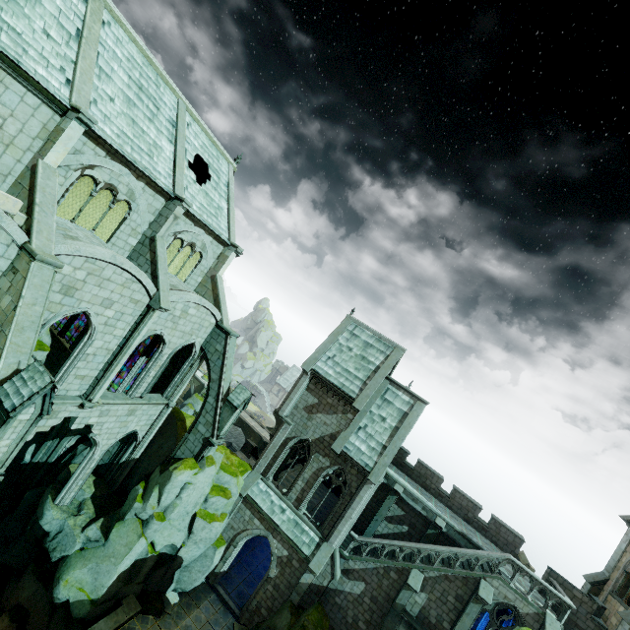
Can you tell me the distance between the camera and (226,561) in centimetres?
2197

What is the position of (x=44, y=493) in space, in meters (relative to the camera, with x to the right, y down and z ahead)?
(-16.62, 10.99, 19.38)

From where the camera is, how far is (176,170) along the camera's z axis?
60.3 feet

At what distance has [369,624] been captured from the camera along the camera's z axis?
19828 millimetres

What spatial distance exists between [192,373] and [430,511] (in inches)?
759

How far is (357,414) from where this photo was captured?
23.2m

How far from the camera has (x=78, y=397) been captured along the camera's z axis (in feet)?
52.2

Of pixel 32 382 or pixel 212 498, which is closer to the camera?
pixel 32 382

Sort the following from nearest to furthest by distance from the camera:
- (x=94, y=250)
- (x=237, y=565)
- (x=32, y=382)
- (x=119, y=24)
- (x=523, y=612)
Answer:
(x=32, y=382)
(x=94, y=250)
(x=119, y=24)
(x=523, y=612)
(x=237, y=565)

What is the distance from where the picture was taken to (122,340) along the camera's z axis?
16.4m

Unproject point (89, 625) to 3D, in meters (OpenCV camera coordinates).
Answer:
(-12.41, 17.05, 17.30)

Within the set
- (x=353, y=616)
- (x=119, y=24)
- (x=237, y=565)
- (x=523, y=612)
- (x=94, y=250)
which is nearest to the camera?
(x=94, y=250)

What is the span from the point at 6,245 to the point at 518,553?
114 feet

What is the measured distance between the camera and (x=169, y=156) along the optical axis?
60.7 ft

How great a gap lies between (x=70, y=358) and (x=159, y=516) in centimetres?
1026

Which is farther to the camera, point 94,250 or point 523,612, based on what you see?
point 523,612

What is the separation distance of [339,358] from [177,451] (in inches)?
500

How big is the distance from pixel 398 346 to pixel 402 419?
544 cm

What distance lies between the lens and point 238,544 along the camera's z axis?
2208 cm

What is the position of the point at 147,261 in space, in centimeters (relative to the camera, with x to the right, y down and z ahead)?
(-921, -294, 1728)

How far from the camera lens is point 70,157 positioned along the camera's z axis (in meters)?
13.6

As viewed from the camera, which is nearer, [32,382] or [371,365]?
[32,382]

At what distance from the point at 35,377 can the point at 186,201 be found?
11752 millimetres
